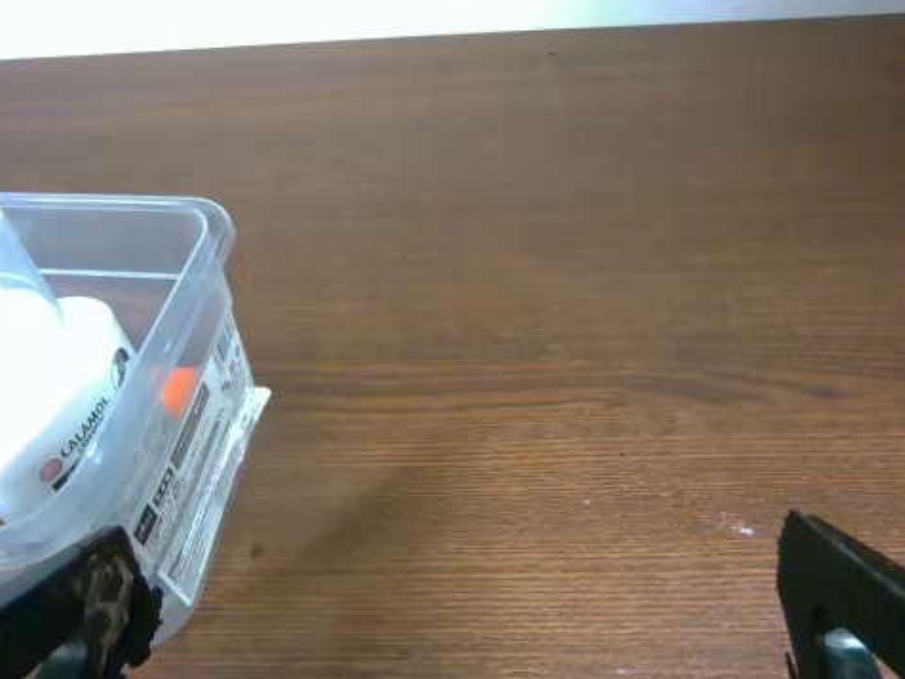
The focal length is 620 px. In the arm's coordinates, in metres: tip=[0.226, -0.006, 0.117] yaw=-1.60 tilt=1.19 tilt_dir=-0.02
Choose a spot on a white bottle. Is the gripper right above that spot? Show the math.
White bottle: at (19, 385)
Going straight down, the gripper lands: below the picture
Error right in the picture ≈ -0.108 m
Error up in the picture ≈ 0.059 m
Picture right, in the arm's axes = (cos(yaw), sin(yaw)) = (cos(-1.60), sin(-1.60)) = (-0.029, -1.000)
Picture up, in the arm's axes = (-sin(yaw), cos(yaw)) = (1.000, -0.029)
Move = error right * picture right + error up * picture up = -0.108 * (-0.029, -1.000) + 0.059 * (1.000, -0.029) = (0.062, 0.106) m
Target = tip + move = (0.226, -0.006) + (0.062, 0.106) = (0.288, 0.100) m
Length of the move = sqrt(0.062^2 + 0.106^2) = 0.123 m
Lined up (within 0.02 m)? 0.123 >= 0.02, so no
